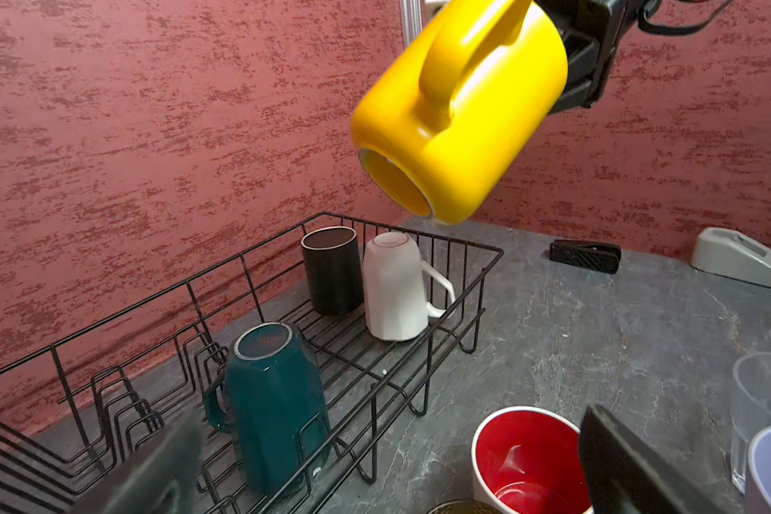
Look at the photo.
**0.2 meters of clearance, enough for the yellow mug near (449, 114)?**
yes

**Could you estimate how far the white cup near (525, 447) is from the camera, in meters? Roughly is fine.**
about 0.30 meters

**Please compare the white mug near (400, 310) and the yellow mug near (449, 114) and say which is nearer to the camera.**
the yellow mug

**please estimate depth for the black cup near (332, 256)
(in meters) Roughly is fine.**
about 0.52 meters

